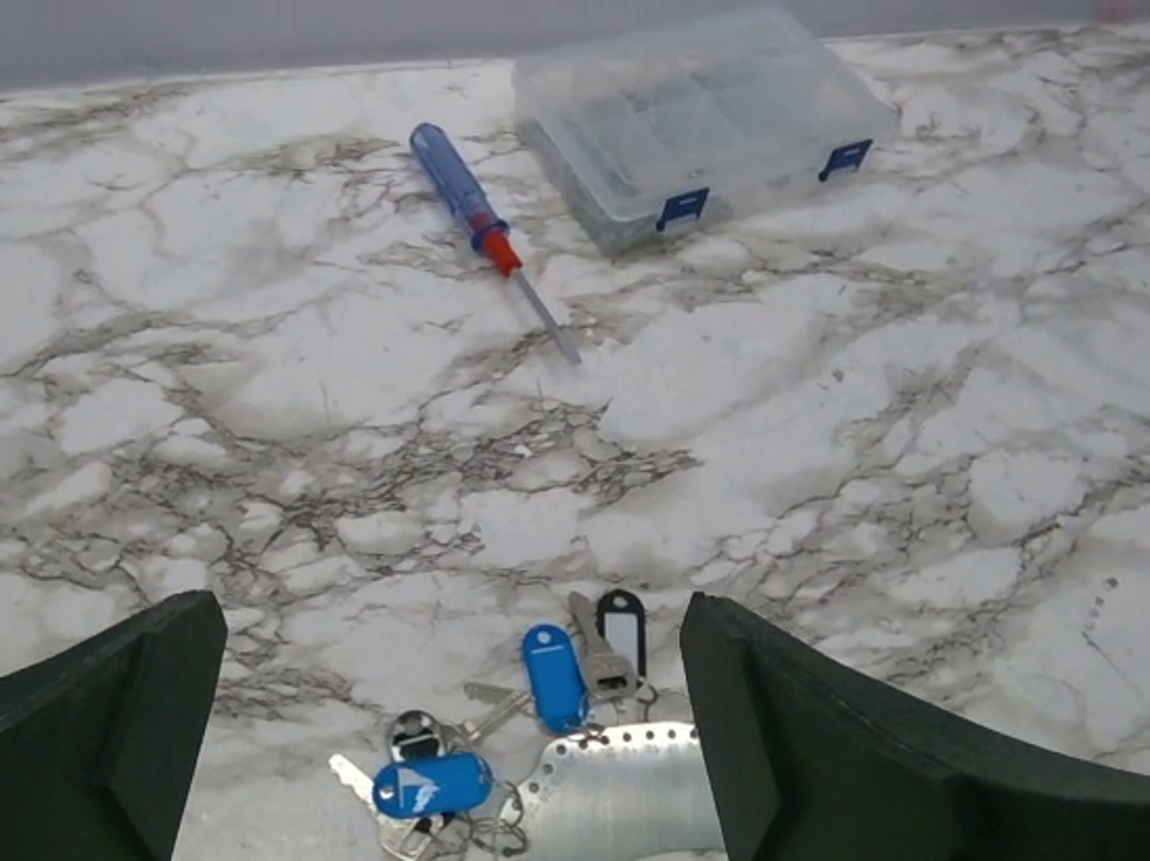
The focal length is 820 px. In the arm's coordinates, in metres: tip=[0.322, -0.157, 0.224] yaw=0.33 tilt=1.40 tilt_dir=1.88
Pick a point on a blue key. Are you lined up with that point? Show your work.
Blue key: at (442, 784)
Going straight down, the gripper lands at: (426, 810)
Error right in the image ≈ 0.006 m
Error up in the image ≈ 0.009 m
Image right, in the arm's axes = (cos(yaw), sin(yaw)) = (cos(0.33), sin(0.33)) = (0.946, 0.324)
Image up, in the arm's axes = (-sin(yaw), cos(yaw)) = (-0.324, 0.946)
Move = error right × image right + error up × image up = 0.006 × (0.946, 0.324) + 0.009 × (-0.324, 0.946) = (0.003, 0.010) m
New position = tip + move = (0.322, -0.157) + (0.003, 0.010) = (0.325, -0.147) m
Distance to move = √(0.003² + 0.010²) = 0.010 m
Lined up (within 0.02 m)? 0.010 < 0.02, so yes
